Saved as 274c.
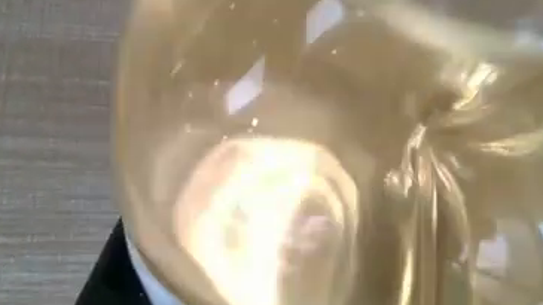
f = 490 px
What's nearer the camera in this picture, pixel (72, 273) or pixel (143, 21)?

Pixel (72, 273) is nearer the lens.

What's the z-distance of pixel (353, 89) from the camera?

The camera is 208mm from pixel (353, 89).

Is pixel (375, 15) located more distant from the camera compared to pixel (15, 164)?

Yes

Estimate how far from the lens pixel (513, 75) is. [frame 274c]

Estimated at 232mm.

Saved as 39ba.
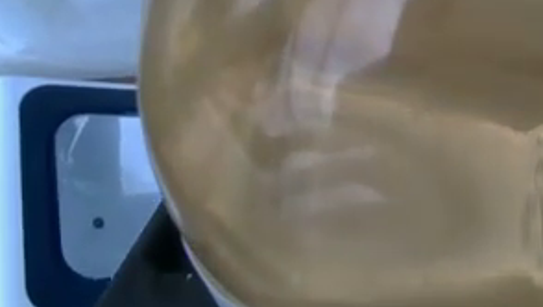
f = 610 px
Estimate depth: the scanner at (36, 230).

I'd estimate 219mm.

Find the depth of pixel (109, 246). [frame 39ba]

Estimated at 228mm.

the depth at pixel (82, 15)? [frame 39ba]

Pixel (82, 15) sits about 238mm away.

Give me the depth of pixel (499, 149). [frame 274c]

It's 211mm away.

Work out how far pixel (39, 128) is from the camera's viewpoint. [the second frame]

Approximately 232mm.

